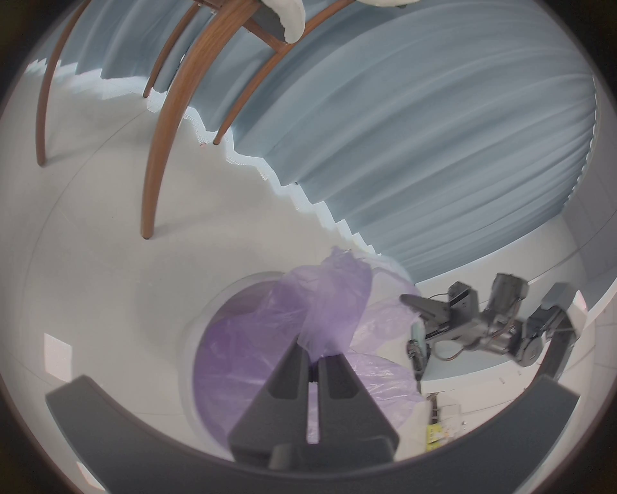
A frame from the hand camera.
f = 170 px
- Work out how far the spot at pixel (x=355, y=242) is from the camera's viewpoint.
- Its depth is about 111.7 centimeters.
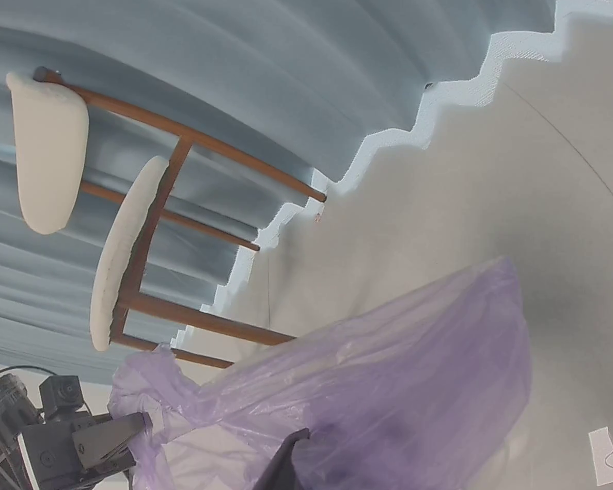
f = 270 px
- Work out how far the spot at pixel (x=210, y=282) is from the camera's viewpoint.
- Its depth is about 100.2 centimeters.
